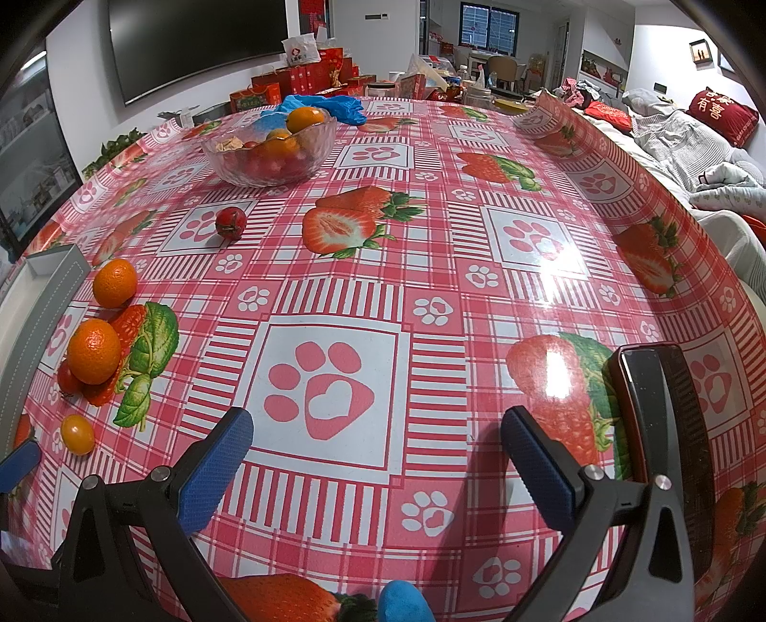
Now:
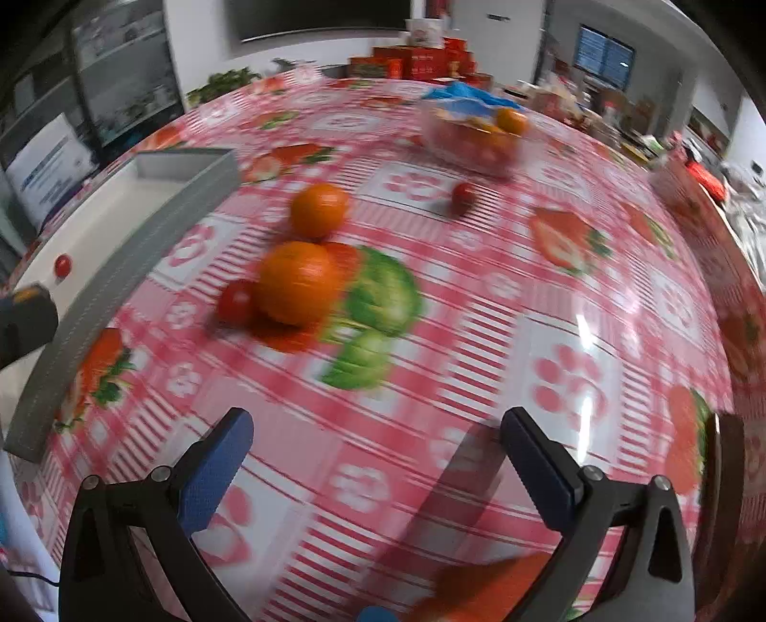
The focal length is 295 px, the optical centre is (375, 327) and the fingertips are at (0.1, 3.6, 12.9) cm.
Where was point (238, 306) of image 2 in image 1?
[68, 379]
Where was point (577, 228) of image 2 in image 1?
[371, 201]
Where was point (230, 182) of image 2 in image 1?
[79, 271]
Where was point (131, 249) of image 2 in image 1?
[21, 349]
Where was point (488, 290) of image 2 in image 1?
[237, 308]
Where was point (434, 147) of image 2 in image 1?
[227, 178]
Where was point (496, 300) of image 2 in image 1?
[242, 316]
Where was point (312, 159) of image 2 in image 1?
[138, 228]
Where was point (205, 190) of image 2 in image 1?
[61, 284]
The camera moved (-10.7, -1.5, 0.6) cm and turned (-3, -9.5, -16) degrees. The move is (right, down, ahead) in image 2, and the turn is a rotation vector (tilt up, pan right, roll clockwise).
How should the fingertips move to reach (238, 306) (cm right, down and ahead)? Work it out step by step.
Match in image 1: (68, 379)
Lens distortion: too large to triangulate
Estimated depth ≈ 12.5 cm
Right of the camera ≈ -6.3 cm
Down from the camera ≈ -1.0 cm
Offset = (right, down, depth) - fingertips = (-6.3, -1.0, 12.5) - (0.1, 3.6, 12.9) = (-6.4, -4.6, -0.4) cm
Between the fingers? no
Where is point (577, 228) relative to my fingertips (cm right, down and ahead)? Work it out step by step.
Match in image 1: (371, 201)
Lens distortion: too large to triangulate
Estimated depth ≈ 18.9 cm
Right of the camera ≈ 16.4 cm
Down from the camera ≈ -8.0 cm
Offset = (right, down, depth) - fingertips = (16.4, -8.0, 18.9) - (0.1, 3.6, 12.9) = (16.3, -11.6, 6.0) cm
Between the fingers? no
